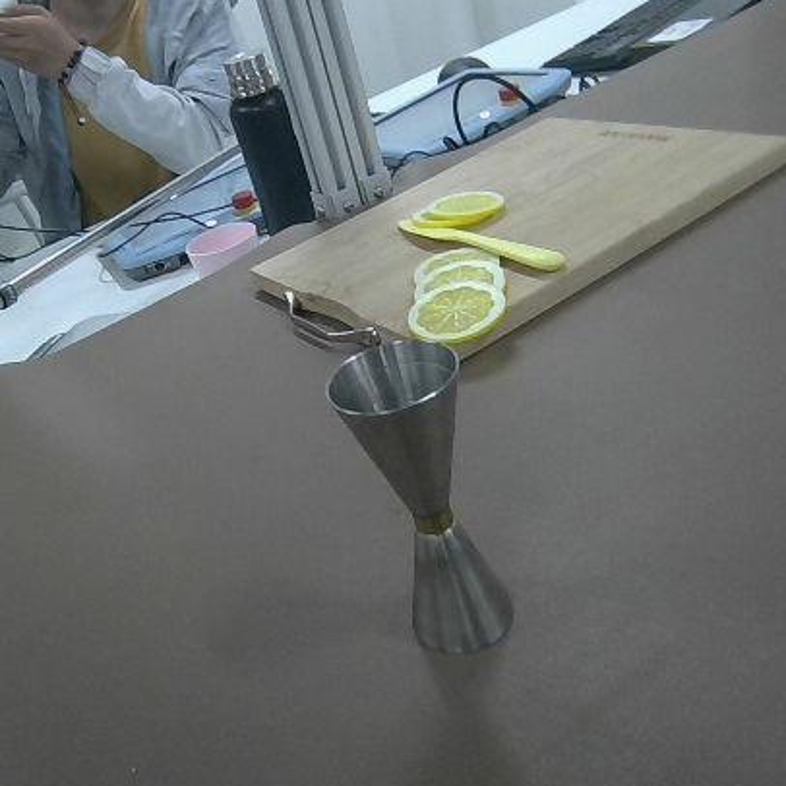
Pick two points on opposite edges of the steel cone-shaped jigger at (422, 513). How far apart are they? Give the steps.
True span ≈ 12.3 cm
Opposite edges: (385, 343), (453, 651)
Span in the image = √((453 − 385)² + (651 − 343)²) = 315 px
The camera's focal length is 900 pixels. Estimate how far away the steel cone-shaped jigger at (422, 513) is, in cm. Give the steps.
Distance = focal length × true span ÷ span in the image = 900 × 12.3 ÷ 315 = 35.1 cm
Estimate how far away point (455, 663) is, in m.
0.34
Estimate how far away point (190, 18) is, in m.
1.45
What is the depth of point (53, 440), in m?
0.60
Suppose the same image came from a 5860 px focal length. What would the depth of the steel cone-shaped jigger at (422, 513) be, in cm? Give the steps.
Distance = focal length × true span ÷ span in the image = 5860 × 12.3 ÷ 315 = 228.8 cm
